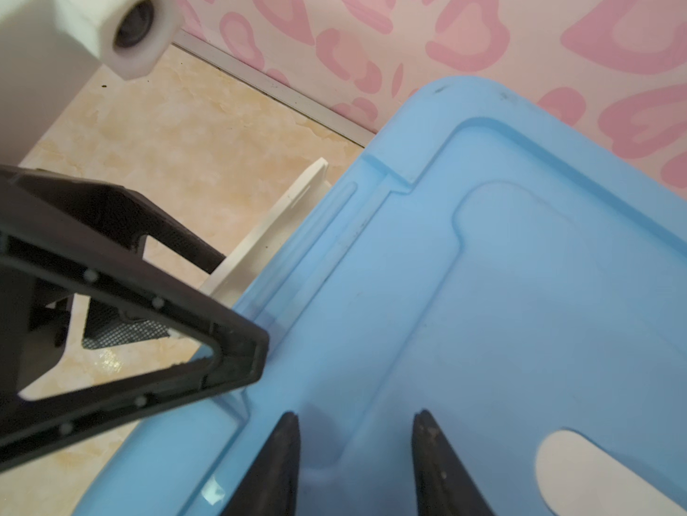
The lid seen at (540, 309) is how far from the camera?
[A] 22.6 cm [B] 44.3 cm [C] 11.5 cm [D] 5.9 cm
[C] 11.5 cm

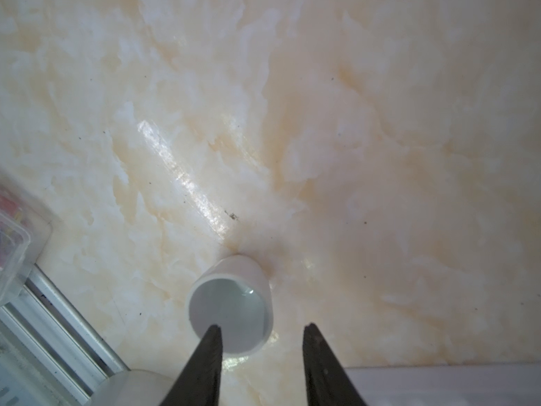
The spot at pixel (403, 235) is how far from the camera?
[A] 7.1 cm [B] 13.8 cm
[B] 13.8 cm

